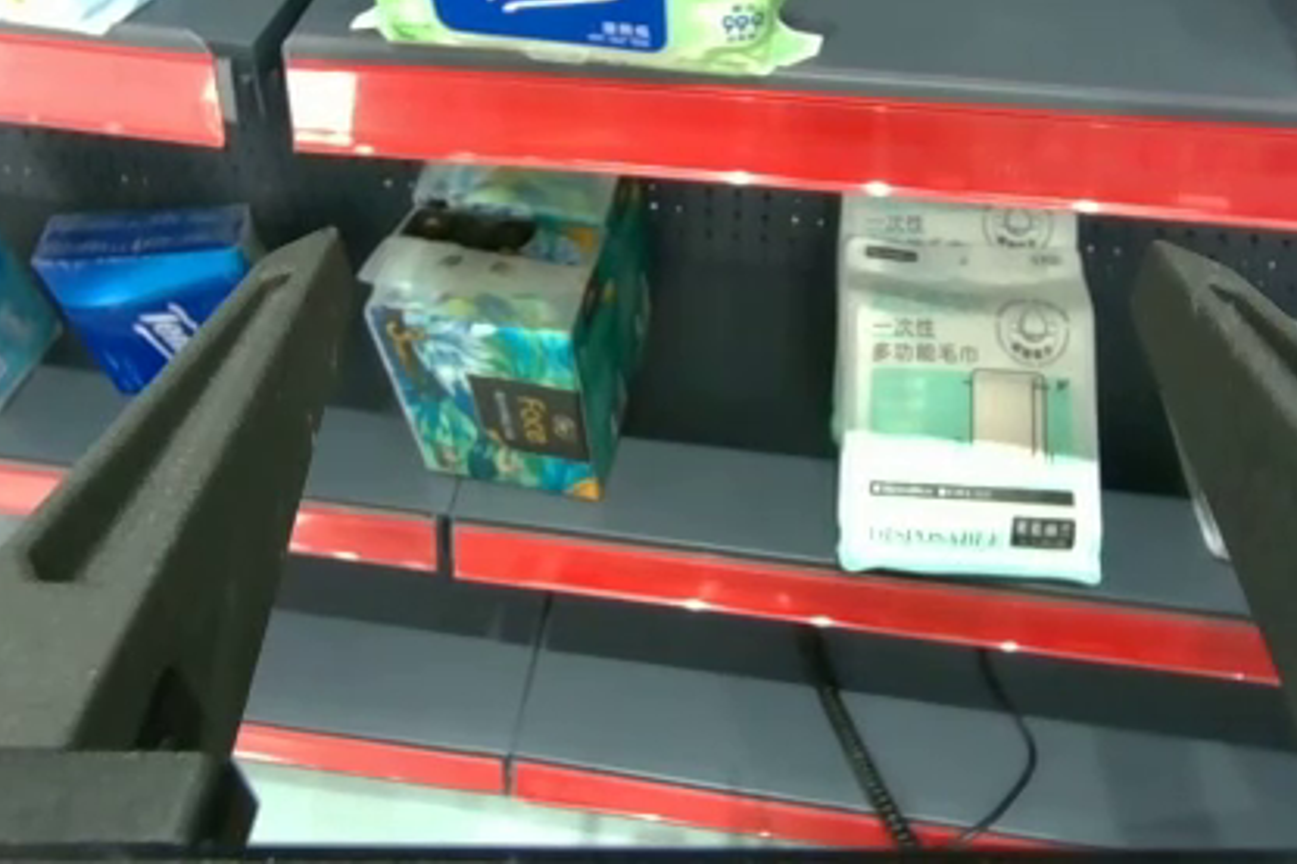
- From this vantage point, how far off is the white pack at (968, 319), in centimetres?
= 69.3
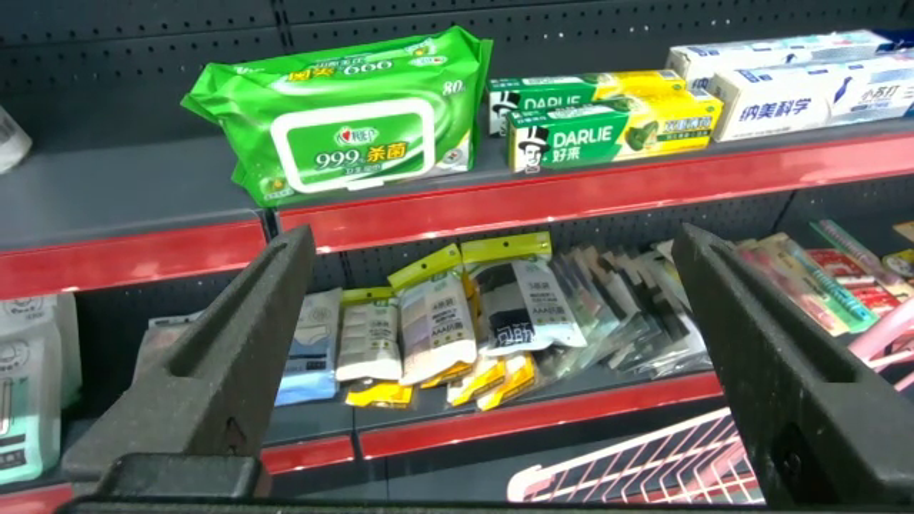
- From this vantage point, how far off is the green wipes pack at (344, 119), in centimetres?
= 34.5
